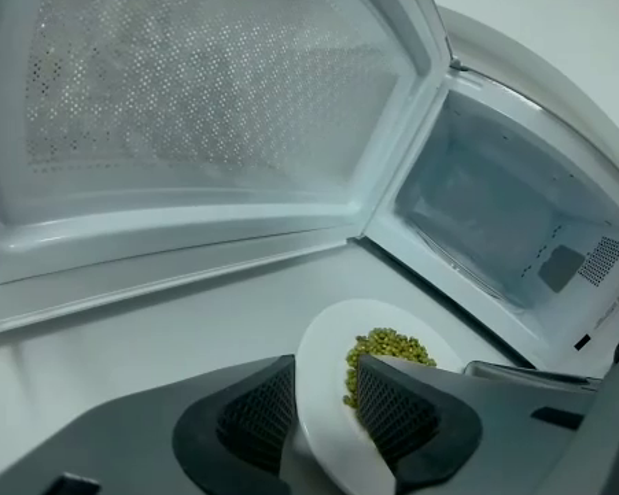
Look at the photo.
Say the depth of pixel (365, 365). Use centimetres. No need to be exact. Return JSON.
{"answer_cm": 9}
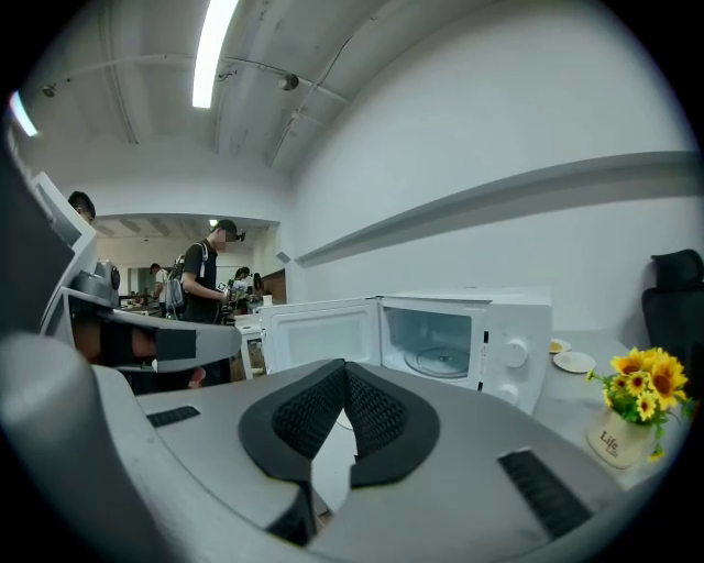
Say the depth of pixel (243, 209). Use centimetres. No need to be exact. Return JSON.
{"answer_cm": 216}
